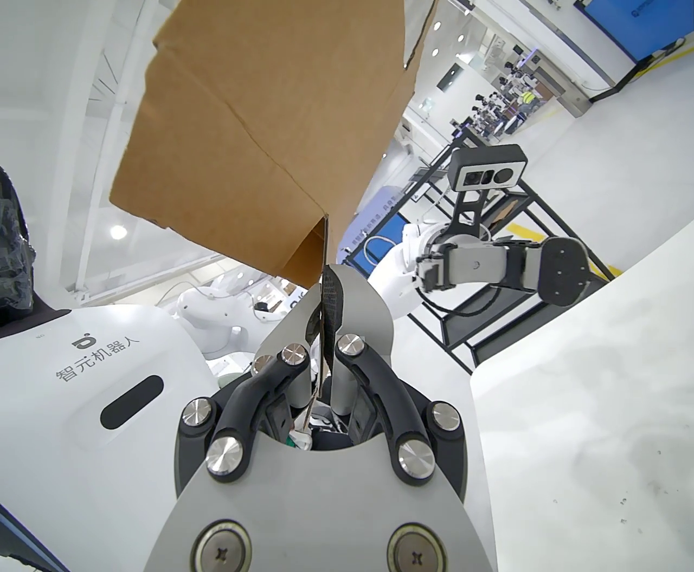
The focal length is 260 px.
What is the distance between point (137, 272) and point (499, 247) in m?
5.556

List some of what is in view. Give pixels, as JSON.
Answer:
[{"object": "thin cardboard wall", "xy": [271, 125]}]

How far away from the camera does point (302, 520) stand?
47 millimetres

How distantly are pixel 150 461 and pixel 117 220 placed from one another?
4796 mm

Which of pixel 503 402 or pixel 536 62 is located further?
pixel 536 62

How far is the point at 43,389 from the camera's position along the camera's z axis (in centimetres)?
21.1

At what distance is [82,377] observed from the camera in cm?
23.4

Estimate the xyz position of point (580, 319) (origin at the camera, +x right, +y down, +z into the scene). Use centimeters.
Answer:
(46.2, 7.3, 46.1)

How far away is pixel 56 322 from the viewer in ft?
0.939

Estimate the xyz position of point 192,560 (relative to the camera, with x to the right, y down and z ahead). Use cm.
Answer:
(-2.3, 4.6, 4.0)

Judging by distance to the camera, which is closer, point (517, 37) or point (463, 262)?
point (463, 262)

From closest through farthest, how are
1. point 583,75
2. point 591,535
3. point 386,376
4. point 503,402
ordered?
point 386,376, point 591,535, point 503,402, point 583,75

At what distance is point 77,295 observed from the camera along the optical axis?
4081 mm

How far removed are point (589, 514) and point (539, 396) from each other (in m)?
0.192

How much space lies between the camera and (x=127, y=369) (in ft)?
0.870

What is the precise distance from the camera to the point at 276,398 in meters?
0.076

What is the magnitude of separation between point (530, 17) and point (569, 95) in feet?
3.010

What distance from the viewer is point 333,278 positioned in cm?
10.4
